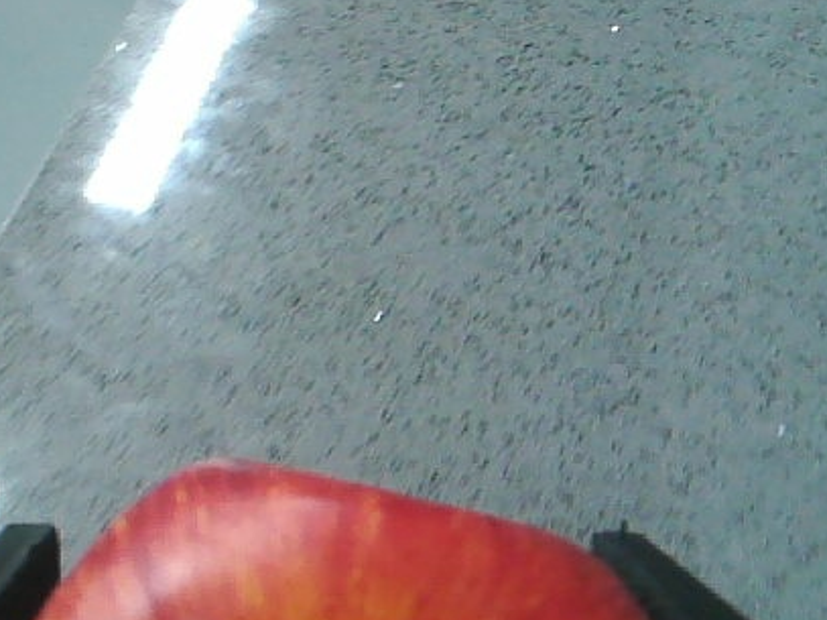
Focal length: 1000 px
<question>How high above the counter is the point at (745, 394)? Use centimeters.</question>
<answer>It's 0.0 cm up.</answer>
